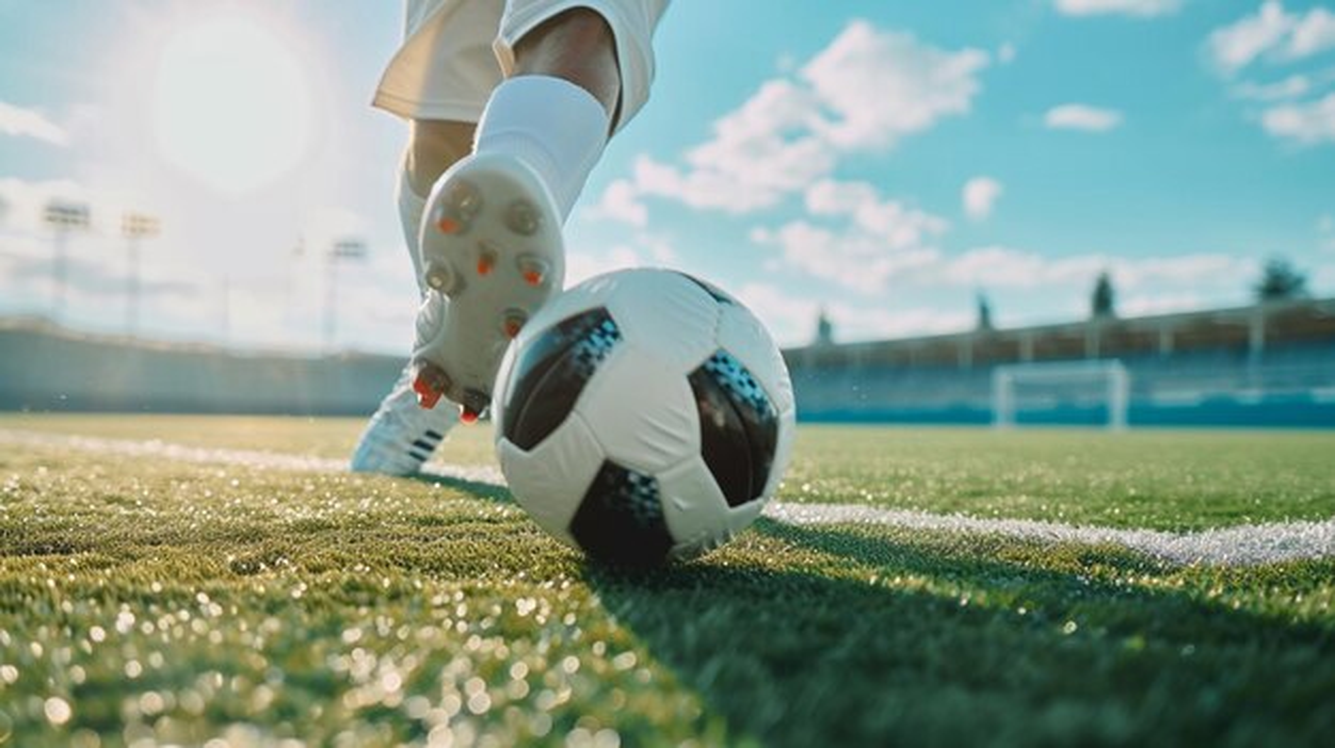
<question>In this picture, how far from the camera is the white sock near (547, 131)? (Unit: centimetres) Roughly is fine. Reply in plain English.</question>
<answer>Relative to the camera, the white sock near (547, 131) sits at a depth of 122 centimetres.</answer>
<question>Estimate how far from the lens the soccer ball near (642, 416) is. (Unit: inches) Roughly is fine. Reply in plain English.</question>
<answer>The soccer ball near (642, 416) appears at a camera distance of 41 inches.</answer>
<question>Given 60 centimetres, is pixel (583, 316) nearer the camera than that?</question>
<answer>no</answer>
